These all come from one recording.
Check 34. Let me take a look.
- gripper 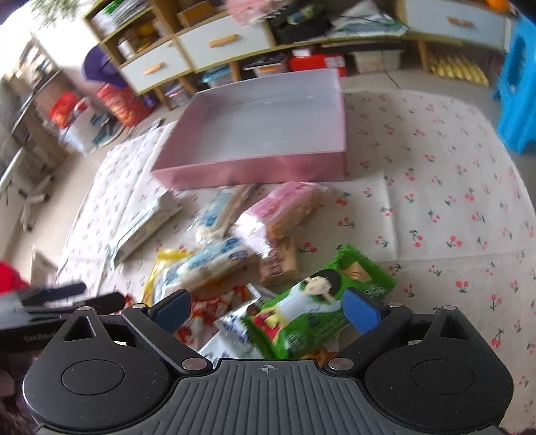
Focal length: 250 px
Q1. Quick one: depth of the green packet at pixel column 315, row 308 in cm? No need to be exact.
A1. 16

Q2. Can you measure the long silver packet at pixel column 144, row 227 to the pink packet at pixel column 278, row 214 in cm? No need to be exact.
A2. 19

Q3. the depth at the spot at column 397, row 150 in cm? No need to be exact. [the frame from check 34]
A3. 26

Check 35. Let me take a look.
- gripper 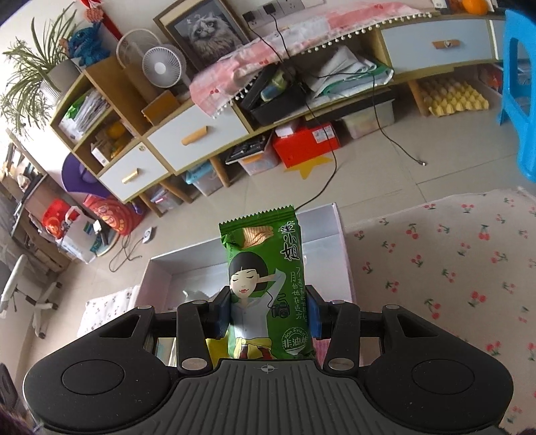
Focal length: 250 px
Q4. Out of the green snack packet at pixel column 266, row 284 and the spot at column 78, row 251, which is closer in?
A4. green snack packet at pixel column 266, row 284

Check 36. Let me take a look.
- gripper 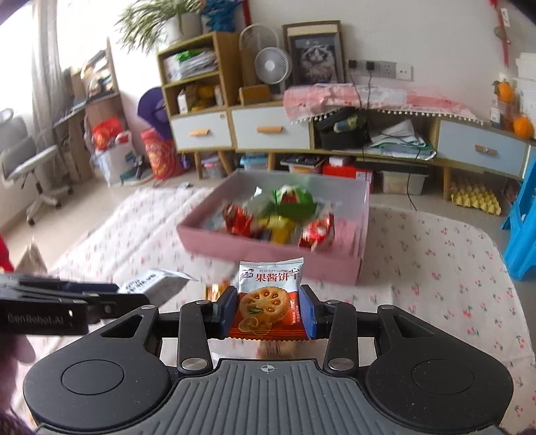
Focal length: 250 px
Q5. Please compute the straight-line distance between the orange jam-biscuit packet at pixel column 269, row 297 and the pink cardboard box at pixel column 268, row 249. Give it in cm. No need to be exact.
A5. 16

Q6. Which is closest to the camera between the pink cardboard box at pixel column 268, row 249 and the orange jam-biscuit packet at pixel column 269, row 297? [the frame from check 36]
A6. orange jam-biscuit packet

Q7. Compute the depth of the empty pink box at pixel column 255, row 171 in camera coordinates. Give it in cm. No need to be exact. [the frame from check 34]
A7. 27

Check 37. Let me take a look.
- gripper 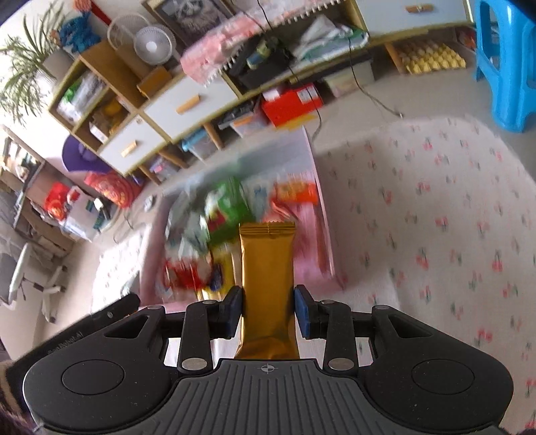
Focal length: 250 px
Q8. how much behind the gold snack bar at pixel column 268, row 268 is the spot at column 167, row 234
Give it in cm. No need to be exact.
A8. 20

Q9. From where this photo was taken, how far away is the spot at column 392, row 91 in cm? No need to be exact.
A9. 74

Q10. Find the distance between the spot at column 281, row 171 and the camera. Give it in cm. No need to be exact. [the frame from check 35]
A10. 94

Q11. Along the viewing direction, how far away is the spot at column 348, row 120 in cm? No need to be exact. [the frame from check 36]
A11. 87

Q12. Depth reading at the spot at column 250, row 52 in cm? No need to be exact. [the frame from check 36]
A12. 96

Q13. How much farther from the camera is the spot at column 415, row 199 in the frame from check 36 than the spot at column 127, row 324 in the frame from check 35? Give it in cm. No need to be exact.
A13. 88

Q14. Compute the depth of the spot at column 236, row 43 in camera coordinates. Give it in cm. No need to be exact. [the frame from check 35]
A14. 77

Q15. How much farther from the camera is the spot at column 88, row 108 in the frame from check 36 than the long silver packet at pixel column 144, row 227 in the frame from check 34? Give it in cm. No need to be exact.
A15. 107

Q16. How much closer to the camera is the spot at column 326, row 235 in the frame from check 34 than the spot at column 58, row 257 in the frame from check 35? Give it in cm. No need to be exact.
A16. 146

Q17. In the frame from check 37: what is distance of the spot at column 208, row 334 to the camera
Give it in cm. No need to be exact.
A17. 7

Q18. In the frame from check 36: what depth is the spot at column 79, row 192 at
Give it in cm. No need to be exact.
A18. 175

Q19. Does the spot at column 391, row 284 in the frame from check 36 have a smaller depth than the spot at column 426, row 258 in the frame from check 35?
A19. no

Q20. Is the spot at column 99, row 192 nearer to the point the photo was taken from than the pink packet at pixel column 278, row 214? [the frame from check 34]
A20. no

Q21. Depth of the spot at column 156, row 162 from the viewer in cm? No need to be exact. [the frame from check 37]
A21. 115

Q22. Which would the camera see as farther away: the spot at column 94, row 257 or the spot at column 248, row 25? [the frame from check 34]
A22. spot at column 248, row 25

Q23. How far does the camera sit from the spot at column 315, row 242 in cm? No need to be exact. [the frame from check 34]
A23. 24

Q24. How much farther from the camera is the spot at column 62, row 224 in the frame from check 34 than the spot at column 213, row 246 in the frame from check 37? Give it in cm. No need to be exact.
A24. 88

